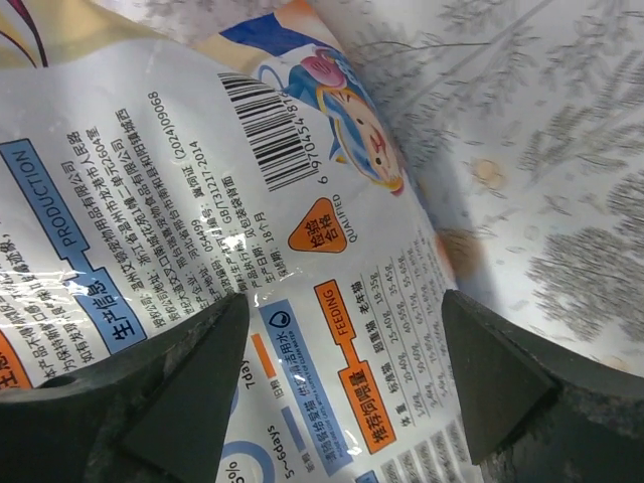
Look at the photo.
From this vantage point, how far off is pixel (183, 141), in inches? 6 inches
Identify the one closer to the camera: pixel (151, 127) or pixel (561, 163). pixel (151, 127)
In terms of depth, which comes first from the camera: pixel (216, 422) or pixel (624, 258)? pixel (216, 422)
From the camera, how far is pixel (541, 248), in inches? 8 inches
What depth does the camera see pixel (495, 106) at, in inches? 8 inches
